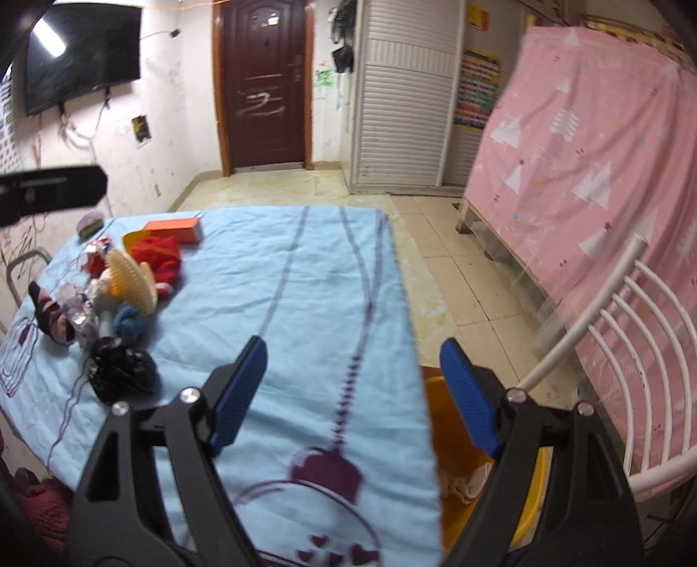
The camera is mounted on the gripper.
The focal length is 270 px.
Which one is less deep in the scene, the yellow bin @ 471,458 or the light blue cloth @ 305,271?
light blue cloth
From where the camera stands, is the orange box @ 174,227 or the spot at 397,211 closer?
orange box @ 174,227
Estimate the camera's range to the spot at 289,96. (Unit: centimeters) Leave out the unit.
198.2
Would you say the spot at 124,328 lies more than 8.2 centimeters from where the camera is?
yes
